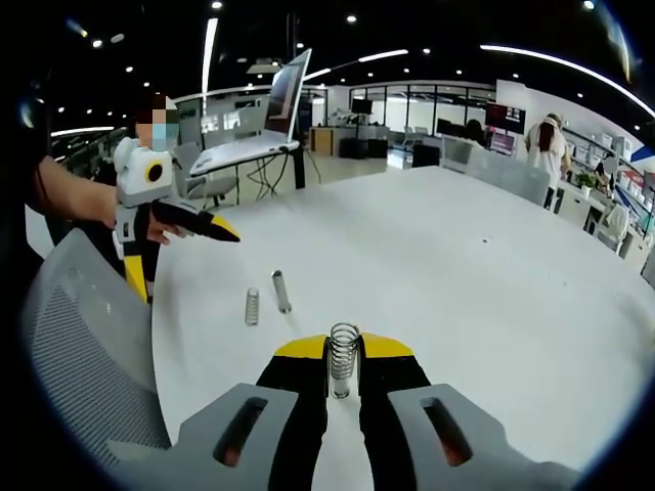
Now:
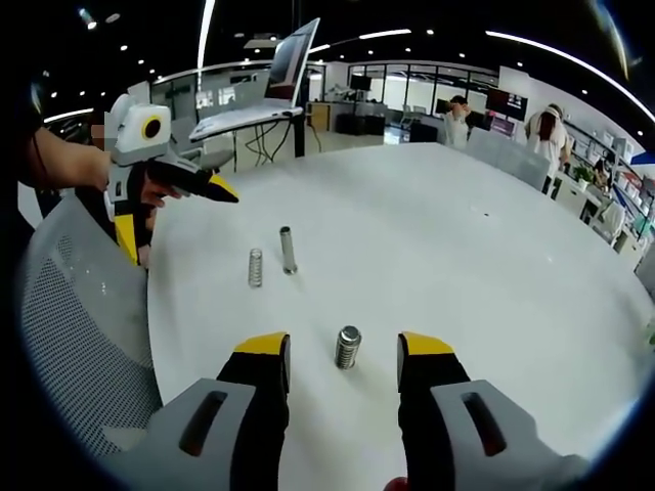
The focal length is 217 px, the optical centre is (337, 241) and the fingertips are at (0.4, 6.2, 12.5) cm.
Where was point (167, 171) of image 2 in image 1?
[171, 212]
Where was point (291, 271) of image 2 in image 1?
[285, 310]
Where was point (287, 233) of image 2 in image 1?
[279, 277]
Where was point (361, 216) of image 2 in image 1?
[357, 252]
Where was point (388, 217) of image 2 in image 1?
[384, 252]
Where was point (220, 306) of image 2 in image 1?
[220, 341]
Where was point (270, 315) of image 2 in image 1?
[265, 351]
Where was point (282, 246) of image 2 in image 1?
[276, 288]
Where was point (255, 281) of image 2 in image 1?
[251, 319]
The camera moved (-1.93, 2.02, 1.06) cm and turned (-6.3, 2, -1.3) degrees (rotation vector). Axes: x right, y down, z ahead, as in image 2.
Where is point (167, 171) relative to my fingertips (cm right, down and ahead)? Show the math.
Same point in image 1: (171, 212)
Lens distortion: too large to triangulate
Depth ≈ 19.2 cm
Right of the camera ≈ -20.5 cm
Down from the camera ≈ -8.4 cm
From the fingertips = (right, down, depth) − fingertips = (-20.5, -8.4, 19.2) − (0.4, 6.2, 12.5) = (-20.9, -14.6, 6.7) cm
Would closing now pinch that exact spot? no
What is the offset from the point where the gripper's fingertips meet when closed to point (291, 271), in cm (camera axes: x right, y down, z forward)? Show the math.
Same point in image 1: (285, 310)
Lens distortion: too large to triangulate
Depth ≈ 24.6 cm
Right of the camera = (x − centre x) × depth ÷ focal length = (291 − 337) × 24.6 ÷ 217 = -5.2 cm
Down from the camera = (y − centre y) × depth ÷ focal length = (271 − 241) × 24.6 ÷ 217 = 3.4 cm
From the fingertips = (right, down, depth) − fingertips = (-5.2, 3.4, 24.6) − (0.4, 6.2, 12.5) = (-5.6, -2.8, 12.1) cm
Would closing now pinch that exact spot? no
